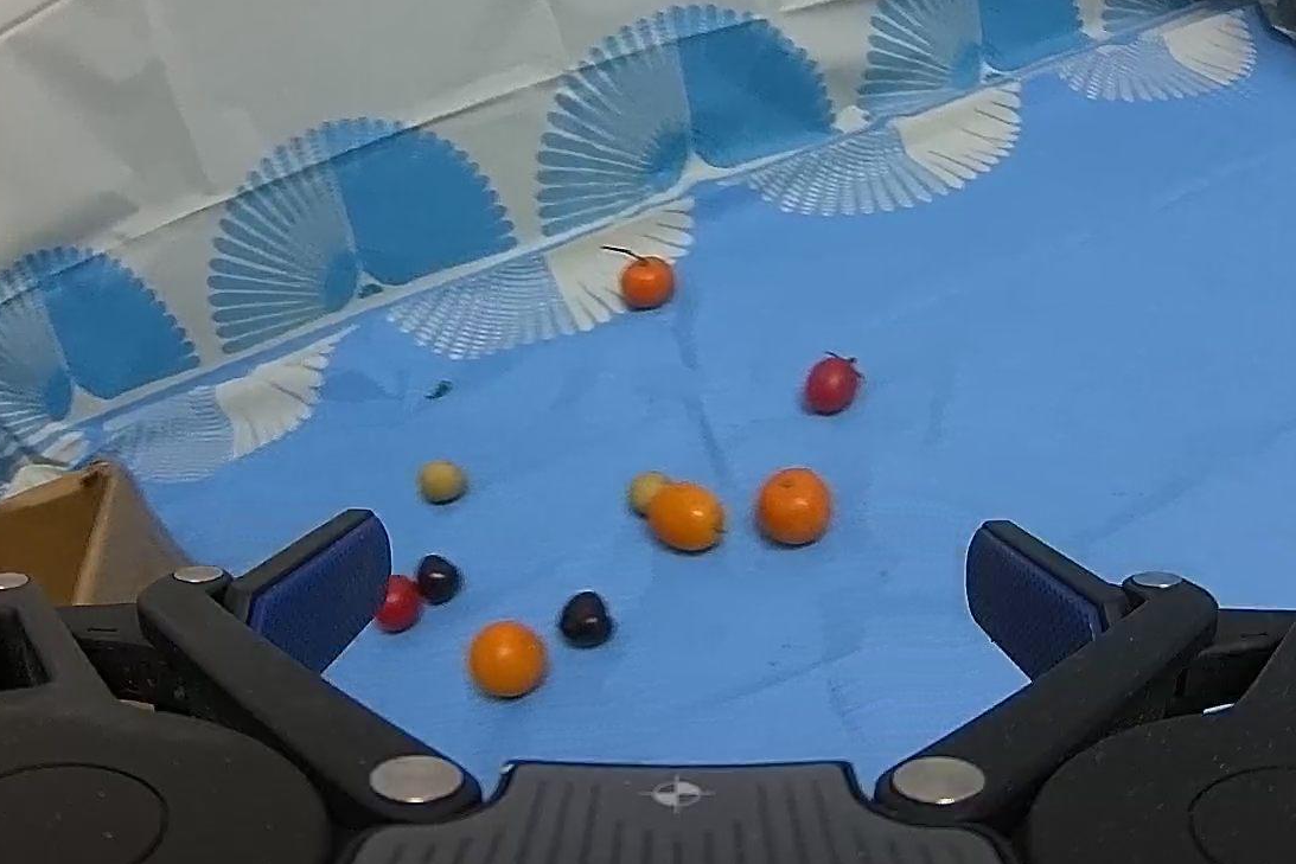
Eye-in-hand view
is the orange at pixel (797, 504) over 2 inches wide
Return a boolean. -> False
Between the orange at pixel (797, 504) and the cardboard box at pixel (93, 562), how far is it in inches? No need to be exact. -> 14 inches.
